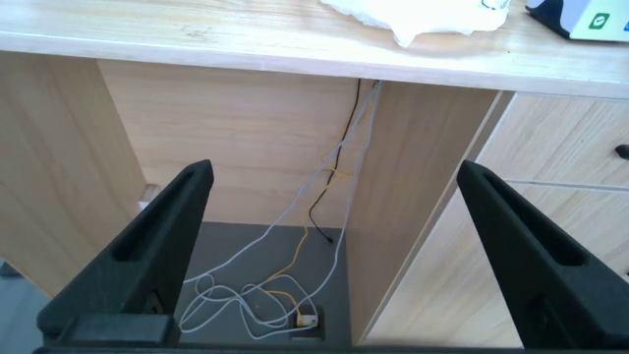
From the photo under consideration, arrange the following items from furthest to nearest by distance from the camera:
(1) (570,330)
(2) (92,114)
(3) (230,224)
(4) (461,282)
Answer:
(3) (230,224), (2) (92,114), (4) (461,282), (1) (570,330)

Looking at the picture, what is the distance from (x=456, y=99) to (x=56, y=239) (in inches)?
34.28

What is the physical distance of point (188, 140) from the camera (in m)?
1.01

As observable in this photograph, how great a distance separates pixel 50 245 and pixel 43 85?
1.139 feet

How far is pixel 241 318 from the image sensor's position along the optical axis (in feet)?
3.51

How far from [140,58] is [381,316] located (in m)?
0.70

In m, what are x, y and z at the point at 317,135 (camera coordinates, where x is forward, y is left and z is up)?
(0.979, -0.011, 0.139)

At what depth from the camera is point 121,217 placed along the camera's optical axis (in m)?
1.00

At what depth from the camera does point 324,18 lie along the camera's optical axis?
388 mm

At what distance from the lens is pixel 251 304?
1.09 metres

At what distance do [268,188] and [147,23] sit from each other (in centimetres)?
83.0

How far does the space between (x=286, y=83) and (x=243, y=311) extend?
734 millimetres

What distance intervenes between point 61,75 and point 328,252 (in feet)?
3.06

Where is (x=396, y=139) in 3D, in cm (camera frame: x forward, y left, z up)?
(70.7, -17.6, 9.2)

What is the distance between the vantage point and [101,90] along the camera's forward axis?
86.3 cm

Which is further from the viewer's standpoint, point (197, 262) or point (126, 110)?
point (197, 262)

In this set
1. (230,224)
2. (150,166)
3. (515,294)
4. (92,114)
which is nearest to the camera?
(515,294)

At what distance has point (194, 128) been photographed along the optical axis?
97.6 centimetres

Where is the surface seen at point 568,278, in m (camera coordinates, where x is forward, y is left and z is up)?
(0.079, -0.061, -0.023)

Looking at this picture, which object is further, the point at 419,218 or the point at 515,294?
the point at 419,218

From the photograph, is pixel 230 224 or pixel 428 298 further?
pixel 230 224

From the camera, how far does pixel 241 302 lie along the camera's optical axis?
1093mm

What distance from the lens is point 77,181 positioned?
2.624 ft
